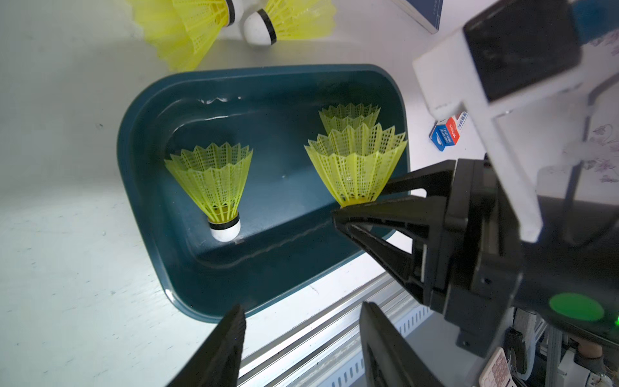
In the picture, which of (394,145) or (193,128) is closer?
(394,145)

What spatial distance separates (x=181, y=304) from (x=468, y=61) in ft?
0.63

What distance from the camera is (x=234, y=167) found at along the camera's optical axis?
0.16 m

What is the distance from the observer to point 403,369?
2.38 inches

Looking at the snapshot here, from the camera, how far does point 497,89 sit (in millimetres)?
79

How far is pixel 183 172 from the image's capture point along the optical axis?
0.15 m

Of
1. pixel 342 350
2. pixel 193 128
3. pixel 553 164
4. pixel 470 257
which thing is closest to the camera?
pixel 553 164

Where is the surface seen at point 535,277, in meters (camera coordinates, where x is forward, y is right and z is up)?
(0.103, 0.109, -0.039)

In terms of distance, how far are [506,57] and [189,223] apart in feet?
0.73

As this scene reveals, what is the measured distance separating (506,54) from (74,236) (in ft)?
0.88

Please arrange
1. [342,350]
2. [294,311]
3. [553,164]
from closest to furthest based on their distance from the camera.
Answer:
[553,164]
[294,311]
[342,350]

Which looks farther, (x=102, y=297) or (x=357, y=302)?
(x=357, y=302)

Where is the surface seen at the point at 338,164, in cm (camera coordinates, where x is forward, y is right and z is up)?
(15.4, 2.3, 1.8)

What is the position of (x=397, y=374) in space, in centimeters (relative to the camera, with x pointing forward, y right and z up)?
(6.4, 2.7, -5.1)

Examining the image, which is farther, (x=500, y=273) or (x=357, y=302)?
(x=357, y=302)

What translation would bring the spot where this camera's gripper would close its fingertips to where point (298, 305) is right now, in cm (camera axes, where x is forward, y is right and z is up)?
(17.1, -1.0, -8.2)

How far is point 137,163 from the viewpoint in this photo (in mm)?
131

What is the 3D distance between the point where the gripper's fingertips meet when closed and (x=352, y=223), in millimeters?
77

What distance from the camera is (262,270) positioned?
20.3cm

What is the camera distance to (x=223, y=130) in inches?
7.89

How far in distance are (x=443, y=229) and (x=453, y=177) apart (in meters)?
0.04

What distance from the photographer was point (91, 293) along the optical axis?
170mm

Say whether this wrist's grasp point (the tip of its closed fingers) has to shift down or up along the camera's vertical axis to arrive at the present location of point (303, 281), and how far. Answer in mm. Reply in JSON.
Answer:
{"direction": "down", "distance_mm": 22}

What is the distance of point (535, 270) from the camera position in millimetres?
103

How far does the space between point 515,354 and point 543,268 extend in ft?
2.63

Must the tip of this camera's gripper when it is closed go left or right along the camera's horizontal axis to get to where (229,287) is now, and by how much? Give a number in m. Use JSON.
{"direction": "left", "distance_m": 0.066}

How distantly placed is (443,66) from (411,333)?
434mm
